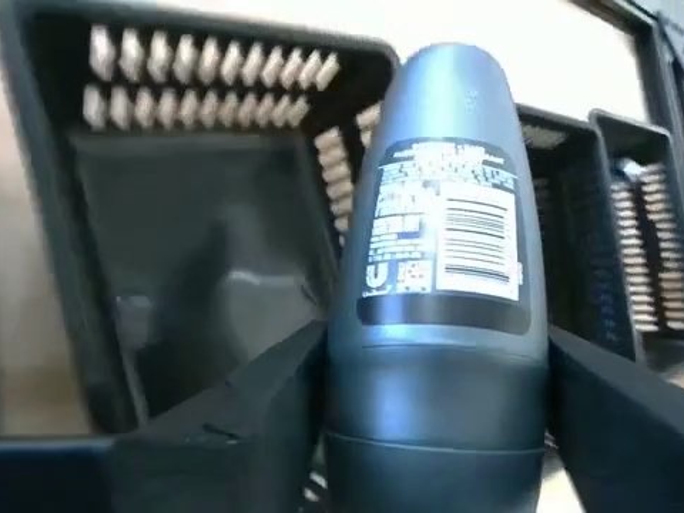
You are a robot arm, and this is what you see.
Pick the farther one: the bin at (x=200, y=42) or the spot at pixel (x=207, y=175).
The spot at pixel (x=207, y=175)
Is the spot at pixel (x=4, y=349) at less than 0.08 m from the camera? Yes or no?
No
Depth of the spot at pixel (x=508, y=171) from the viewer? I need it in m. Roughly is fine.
0.09 m
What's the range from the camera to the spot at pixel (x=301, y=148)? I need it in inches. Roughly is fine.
8 in
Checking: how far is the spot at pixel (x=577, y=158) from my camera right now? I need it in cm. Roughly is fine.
24 cm
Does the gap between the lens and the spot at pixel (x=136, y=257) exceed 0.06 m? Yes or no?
Yes
